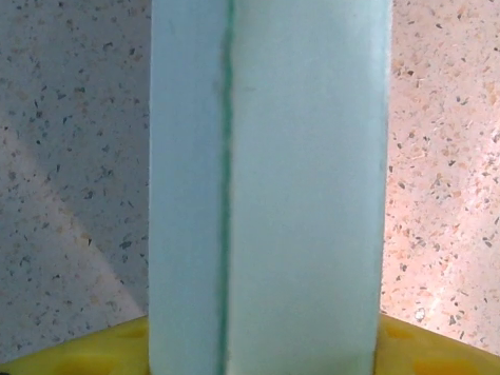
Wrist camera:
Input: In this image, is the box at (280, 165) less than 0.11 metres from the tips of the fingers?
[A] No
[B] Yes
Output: B
